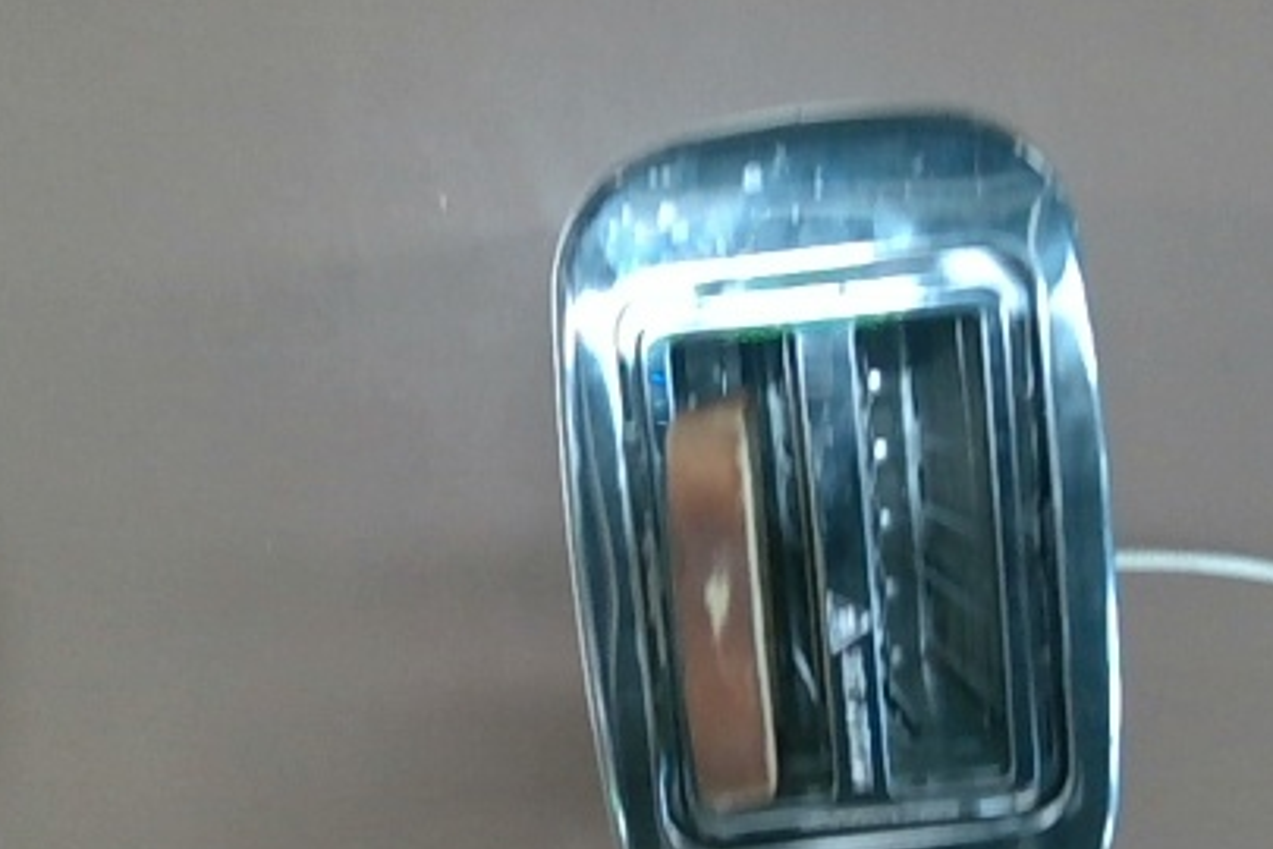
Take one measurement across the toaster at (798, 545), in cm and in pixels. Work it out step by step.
True span ≈ 15.3 cm
Endpoints: (574, 566), (1106, 518)
Span in pixels = sqrt((1106 - 574)^2 + (566 - 518)^2) = 534 px
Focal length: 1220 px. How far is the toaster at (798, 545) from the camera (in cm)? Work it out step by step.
Distance from the camera = focal length * true span / span in pixels = 1220 * 15.3 / 534 = 35.0 cm
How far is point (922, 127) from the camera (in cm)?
33.8
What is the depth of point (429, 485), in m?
0.53
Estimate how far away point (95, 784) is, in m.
0.55
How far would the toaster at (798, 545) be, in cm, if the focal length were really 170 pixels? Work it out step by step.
Distance from the camera = focal length * true span / span in pixels = 170 * 15.3 / 534 = 4.9 cm
